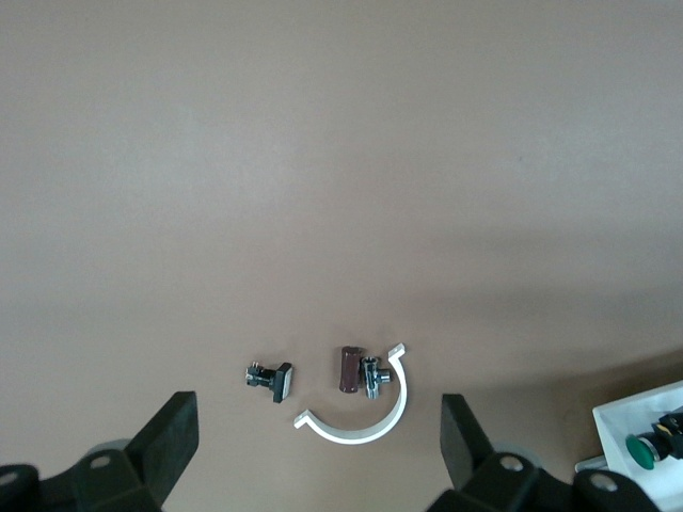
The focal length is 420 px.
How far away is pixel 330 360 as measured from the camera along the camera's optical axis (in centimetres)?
61.0

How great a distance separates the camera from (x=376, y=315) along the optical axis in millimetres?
597

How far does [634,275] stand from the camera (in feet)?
1.90

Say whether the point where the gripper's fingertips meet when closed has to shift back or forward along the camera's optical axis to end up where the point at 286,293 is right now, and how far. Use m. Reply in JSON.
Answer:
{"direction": "forward", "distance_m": 0.433}

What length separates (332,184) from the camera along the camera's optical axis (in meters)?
0.57

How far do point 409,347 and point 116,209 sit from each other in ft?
1.52

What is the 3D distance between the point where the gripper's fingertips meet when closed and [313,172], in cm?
44.6

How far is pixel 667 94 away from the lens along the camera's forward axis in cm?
53.9

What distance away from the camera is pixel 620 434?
530 millimetres

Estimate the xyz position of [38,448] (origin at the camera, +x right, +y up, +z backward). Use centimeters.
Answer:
(-48.2, -29.6, -64.7)

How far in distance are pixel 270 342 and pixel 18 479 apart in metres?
0.52

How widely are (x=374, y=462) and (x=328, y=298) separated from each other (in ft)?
0.88

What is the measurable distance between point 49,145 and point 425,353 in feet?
2.00

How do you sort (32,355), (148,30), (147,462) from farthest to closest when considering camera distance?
(32,355)
(148,30)
(147,462)

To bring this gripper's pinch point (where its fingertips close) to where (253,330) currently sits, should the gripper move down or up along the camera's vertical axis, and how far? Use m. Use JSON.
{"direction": "down", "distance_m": 0.040}

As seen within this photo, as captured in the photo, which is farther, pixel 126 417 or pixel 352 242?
pixel 126 417

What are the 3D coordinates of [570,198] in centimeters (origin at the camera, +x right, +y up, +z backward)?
(30.9, 8.5, -56.3)

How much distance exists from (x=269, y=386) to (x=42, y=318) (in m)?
0.36

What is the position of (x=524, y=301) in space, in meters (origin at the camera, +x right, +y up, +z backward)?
(0.256, -0.058, -0.587)

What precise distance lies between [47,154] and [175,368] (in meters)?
0.35

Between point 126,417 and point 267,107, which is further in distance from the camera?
point 126,417

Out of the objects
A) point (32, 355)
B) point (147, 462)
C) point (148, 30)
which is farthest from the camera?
point (32, 355)

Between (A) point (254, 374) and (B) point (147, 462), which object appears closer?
(B) point (147, 462)

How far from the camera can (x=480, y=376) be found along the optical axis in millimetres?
607

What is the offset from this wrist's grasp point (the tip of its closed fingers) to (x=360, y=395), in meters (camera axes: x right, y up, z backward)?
(0.033, -0.139, -0.453)

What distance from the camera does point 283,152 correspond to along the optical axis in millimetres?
566

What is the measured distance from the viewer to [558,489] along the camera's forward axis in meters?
0.10
